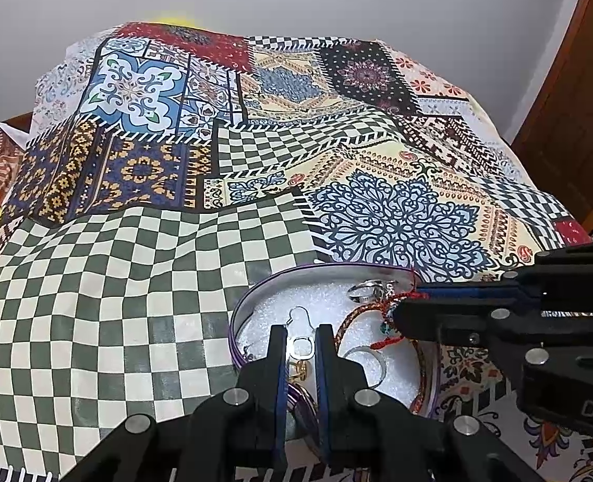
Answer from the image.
Along the viewing direction, how far away is the surface at (237, 296), in cm? Reply in plain English. -> The surface at (237, 296) sits 17.6 centimeters from the camera.
Would the earring at (302, 342) be more than 6 centimeters from the camera in this shot? Return a boolean. -> True
how far away is the surface at (237, 296) from the earring at (302, 342)
In cm, please. Reply in plain English. -> The direct distance between the earring at (302, 342) and the surface at (237, 296) works out to 5.0 centimeters.
Please estimate how far the surface at (364, 396) lies from the surface at (314, 386). In cm, please. Reply in plain English. -> The surface at (314, 386) lies at a distance from the surface at (364, 396) of about 5.8 centimeters.
Next, the distance between the surface at (212, 248) and the surface at (63, 208). In cm, please. Reply in plain English. -> Taking depth into account, the surface at (212, 248) and the surface at (63, 208) are 15.0 centimeters apart.
